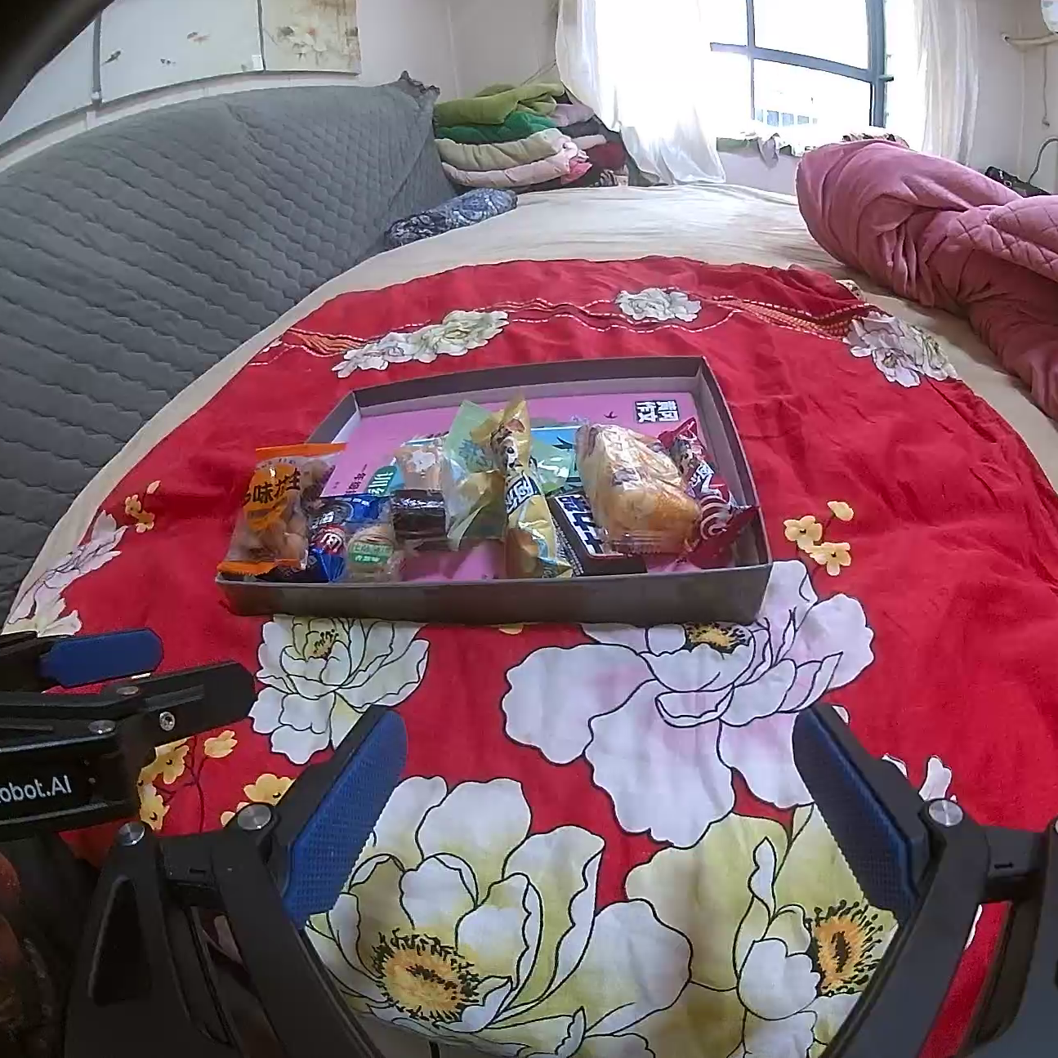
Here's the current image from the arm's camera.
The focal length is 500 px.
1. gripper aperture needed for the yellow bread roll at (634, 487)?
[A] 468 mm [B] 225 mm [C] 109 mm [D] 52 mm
[D] 52 mm
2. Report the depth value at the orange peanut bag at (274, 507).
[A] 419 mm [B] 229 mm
[B] 229 mm
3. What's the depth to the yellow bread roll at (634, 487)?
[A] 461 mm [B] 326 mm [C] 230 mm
[C] 230 mm
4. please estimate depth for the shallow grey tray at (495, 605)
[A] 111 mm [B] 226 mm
[B] 226 mm
